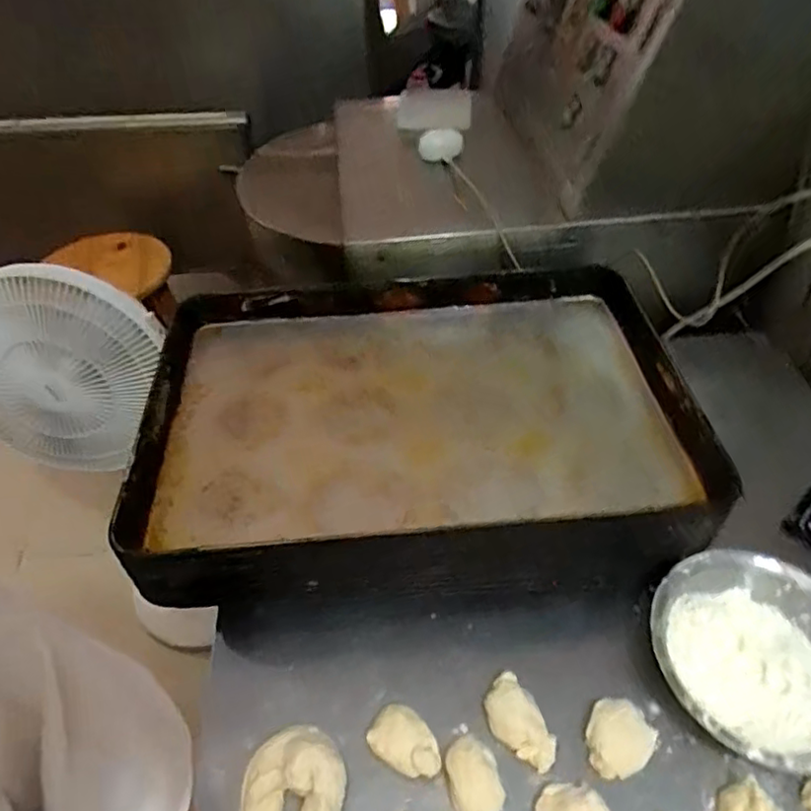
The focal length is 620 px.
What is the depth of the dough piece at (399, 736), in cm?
54.8
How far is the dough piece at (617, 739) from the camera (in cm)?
54.6
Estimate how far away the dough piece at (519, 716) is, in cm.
55.6
